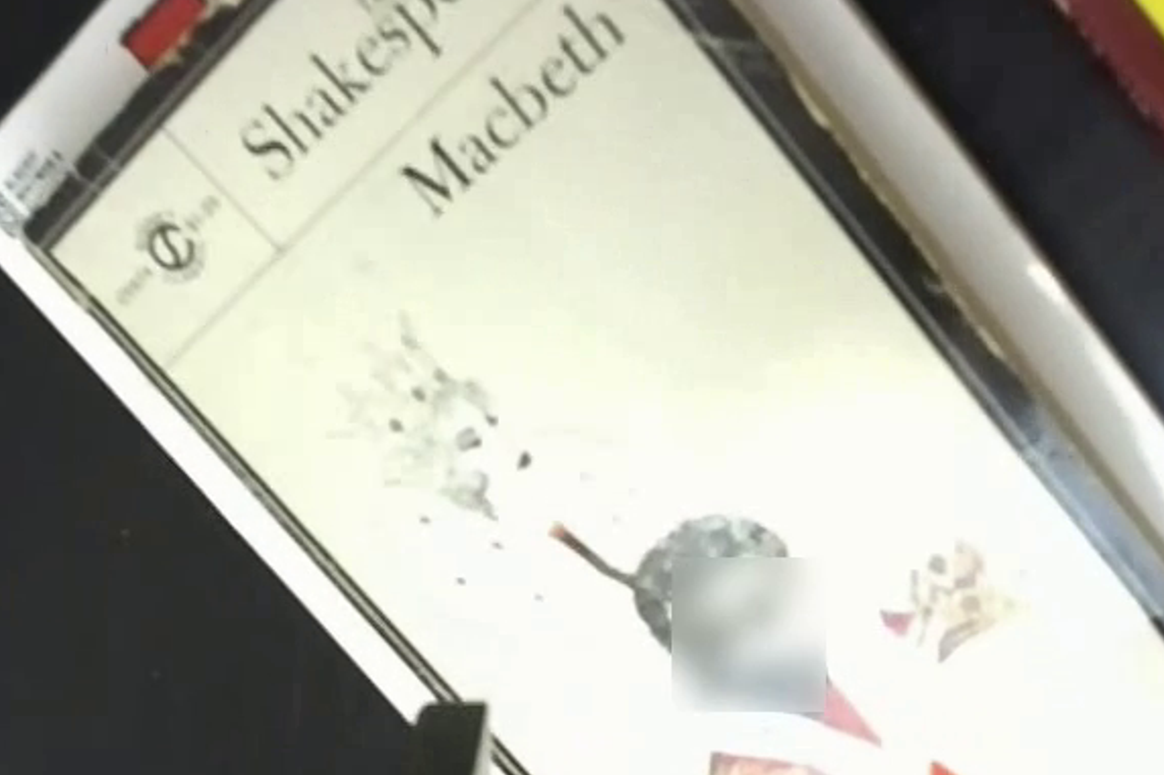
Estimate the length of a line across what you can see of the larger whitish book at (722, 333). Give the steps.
Physical size ~ 13.5 cm
Edges: (356, 660), (944, 137)
Size in pixels = sqrt((944 - 356)**2 + (660 - 137)**2) = 787 px
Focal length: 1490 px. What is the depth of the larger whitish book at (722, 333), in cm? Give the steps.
Depth = focal length * physical size / size in pixels = 1490 * 13.5 / 787 = 25.6 cm
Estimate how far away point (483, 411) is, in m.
0.25
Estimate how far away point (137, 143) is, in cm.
24.6
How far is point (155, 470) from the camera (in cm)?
27.2
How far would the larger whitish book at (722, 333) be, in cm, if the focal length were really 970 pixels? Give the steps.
Depth = focal length * physical size / size in pixels = 970 * 13.5 / 787 = 16.6 cm
